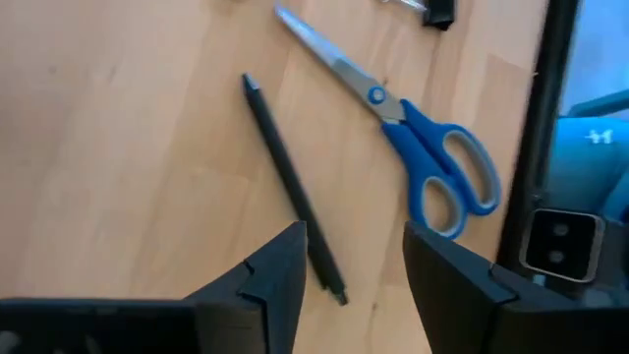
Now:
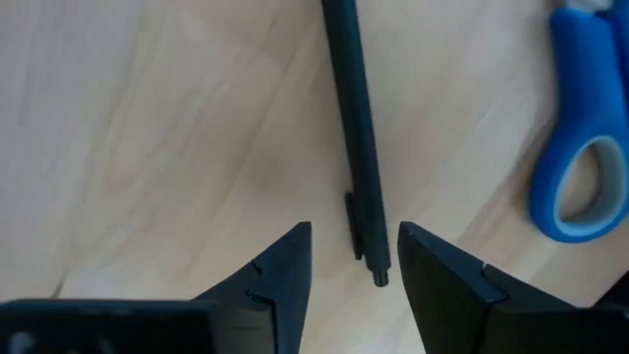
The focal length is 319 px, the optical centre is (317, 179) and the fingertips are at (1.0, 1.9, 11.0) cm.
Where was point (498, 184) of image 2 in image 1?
[393, 220]
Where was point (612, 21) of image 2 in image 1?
[409, 125]
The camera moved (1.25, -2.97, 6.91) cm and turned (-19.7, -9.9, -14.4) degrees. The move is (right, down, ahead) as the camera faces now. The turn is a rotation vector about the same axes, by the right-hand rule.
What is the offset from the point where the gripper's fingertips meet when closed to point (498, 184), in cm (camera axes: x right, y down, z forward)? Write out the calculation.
Same point in image 1: (393, 220)
Lens distortion: small
Corrected for the turn = (393, 220) rotated by (19.7, 9.9, 14.4) degrees = (455, 135)
Shift in y = 135 − 184 = -49 px
Pixels from centre = 135 − 179 = -44 px
Depth = (focal length × move down − pixels from centre × move ahead) / shift = (319 × (-2.97) − (-44) × 6.91) / (-49) = (-947.43 − (-304.04)) / (-49) = -643.39 / (-49) = 13.1 cm
Right of the camera = (x − centre x) × depth / focal length = (498 − 317) × 13.1 / 319 = 7.4 cm
Down from the camera = (y − centre y) × depth / focal length = (184 − 179) × 13.1 / 319 = 0.2 cm
From the fingertips = (right, down, depth) − fingertips = (7.4, 0.2, 13.1) − (1.0, 1.9, 11.0) = (6.4, -1.7, 2.1) cm
Between the fingers? no
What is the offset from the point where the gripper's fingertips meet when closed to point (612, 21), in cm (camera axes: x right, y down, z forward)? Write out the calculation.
Same point in image 1: (409, 125)
Lens distortion: small
Corrected for the turn = (409, 125) rotated by (19.7, 9.9, 14.4) degrees = (517, 31)
Shift in x = 517 − 612 = -95 px
Pixels from centre = 517 − 317 = 200 px
Depth = (focal length × move right − pixels from centre × move ahead) / shift = (319 × 1.25 − 200 × 6.91) / (-95) = (398.75 − 1382) / (-95) = -983.25 / (-95) = 10.3 cm
Right of the camera = (x − centre x) × depth / focal length = (612 − 317) × 10.3 / 319 = 9.5 cm
Down from the camera = (y − centre y) × depth / focal length = (21 − 179) × 10.3 / 319 = -5.1 cm
From the fingertips = (right, down, depth) − fingertips = (9.5, -5.1, 10.3) − (1.0, 1.9, 11.0) = (8.5, -7.0, -0.7) cm
Between the fingers? no
